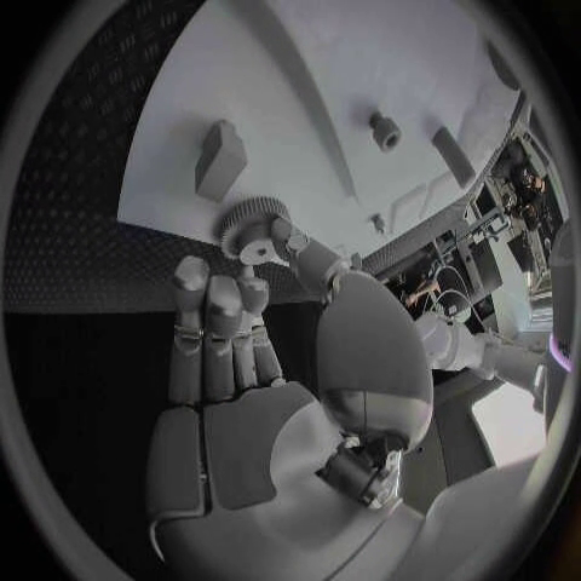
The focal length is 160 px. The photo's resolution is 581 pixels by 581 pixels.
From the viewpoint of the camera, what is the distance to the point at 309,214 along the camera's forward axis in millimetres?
145

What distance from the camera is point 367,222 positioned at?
0.634ft

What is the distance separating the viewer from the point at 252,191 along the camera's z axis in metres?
0.10

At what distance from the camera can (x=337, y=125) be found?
62mm

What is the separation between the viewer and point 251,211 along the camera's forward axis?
4.08 inches

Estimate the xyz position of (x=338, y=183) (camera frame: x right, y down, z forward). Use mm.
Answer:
(43, -69, 118)

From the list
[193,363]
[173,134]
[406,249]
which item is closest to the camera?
[173,134]

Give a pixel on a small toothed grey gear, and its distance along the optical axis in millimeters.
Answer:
(251, 225), 112 millimeters

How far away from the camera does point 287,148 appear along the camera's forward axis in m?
0.08

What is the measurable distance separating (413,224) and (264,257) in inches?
12.02

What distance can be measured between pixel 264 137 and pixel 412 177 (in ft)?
0.52

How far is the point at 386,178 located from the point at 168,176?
0.16m

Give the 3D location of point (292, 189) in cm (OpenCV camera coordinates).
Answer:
(0.5, -5.9, 11.1)

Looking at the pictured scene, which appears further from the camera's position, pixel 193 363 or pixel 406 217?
pixel 406 217

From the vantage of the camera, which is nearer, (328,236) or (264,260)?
(264,260)

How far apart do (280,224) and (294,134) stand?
4.5cm

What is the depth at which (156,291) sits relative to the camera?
154 mm

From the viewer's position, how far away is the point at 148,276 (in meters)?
0.13
